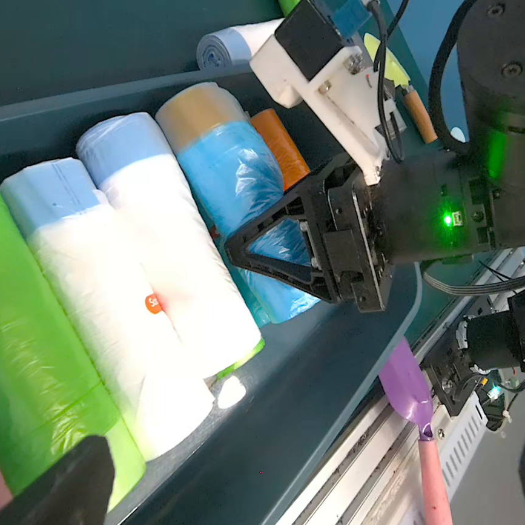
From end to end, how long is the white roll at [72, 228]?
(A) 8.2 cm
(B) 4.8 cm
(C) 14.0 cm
(C) 14.0 cm
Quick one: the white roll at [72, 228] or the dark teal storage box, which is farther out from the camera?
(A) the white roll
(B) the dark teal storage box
(B) the dark teal storage box
